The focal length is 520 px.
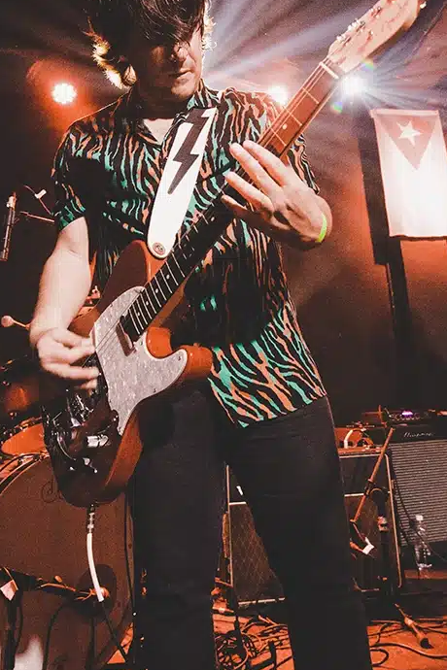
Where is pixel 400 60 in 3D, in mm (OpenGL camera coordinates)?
(1967, 3049, -5658)

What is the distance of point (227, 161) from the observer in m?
1.37

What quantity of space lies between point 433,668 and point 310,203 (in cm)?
266

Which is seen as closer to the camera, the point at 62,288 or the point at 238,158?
the point at 238,158

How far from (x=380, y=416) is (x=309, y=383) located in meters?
3.30

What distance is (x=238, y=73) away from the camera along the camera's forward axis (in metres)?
5.70

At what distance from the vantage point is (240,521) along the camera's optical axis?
11.9 feet

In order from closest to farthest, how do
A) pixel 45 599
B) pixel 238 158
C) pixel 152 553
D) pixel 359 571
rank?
pixel 238 158 → pixel 152 553 → pixel 45 599 → pixel 359 571

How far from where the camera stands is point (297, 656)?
1.18 metres

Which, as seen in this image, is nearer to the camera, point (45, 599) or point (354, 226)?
point (45, 599)

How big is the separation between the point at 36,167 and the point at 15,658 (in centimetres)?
441

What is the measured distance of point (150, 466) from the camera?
51.9 inches

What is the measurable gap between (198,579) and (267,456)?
0.34 meters

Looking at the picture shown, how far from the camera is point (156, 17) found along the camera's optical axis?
1.42 metres

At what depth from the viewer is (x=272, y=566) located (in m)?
1.21

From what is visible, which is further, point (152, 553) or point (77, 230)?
point (77, 230)

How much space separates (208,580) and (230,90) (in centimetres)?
131

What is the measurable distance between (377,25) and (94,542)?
105 inches

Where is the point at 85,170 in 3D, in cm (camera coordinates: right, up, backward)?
(-42, 50, -155)

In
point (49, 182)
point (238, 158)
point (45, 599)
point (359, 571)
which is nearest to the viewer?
point (238, 158)

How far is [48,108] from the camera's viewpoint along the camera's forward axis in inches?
214

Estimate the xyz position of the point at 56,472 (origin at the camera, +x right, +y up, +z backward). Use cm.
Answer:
(-51, -42, -163)

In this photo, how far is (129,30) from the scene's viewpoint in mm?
1488
